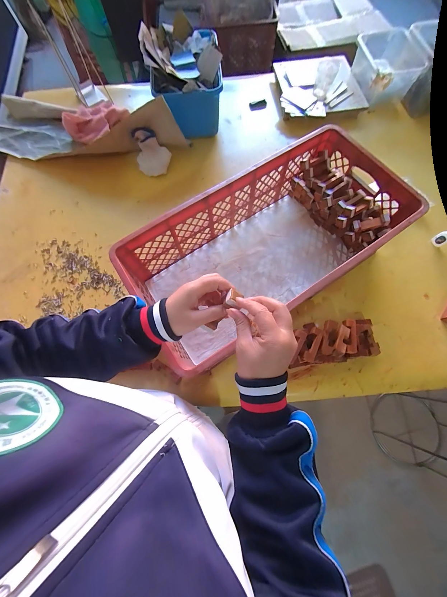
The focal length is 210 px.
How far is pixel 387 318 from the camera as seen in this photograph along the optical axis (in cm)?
58.1

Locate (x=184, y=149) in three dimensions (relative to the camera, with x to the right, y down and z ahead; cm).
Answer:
(-13.0, -50.1, 72.1)

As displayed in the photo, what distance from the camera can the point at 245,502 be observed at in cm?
22.1

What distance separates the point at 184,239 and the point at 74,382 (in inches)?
16.89

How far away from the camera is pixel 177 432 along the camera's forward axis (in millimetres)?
215

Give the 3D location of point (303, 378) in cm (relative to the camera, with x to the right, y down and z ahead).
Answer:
(20.1, 20.0, 53.8)

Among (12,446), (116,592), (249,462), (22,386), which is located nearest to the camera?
(116,592)

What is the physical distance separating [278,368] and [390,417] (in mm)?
1273

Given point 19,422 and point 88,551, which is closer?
point 88,551

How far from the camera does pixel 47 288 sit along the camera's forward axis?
2.032 ft

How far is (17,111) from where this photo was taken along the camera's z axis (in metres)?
0.80

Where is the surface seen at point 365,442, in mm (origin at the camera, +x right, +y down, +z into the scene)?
(722, 731, 1088)

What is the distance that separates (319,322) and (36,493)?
59.0cm

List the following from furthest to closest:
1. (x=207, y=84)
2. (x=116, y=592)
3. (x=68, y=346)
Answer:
(x=207, y=84)
(x=68, y=346)
(x=116, y=592)

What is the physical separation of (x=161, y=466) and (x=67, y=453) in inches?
2.98

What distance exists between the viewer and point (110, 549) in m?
0.14

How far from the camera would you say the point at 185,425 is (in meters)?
0.23

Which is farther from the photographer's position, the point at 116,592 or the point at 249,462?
the point at 249,462

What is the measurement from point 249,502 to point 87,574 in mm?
149

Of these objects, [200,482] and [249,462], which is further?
[249,462]

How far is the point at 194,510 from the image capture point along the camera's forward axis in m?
0.17

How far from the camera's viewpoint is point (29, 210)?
2.304 feet

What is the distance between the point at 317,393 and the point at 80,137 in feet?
3.72
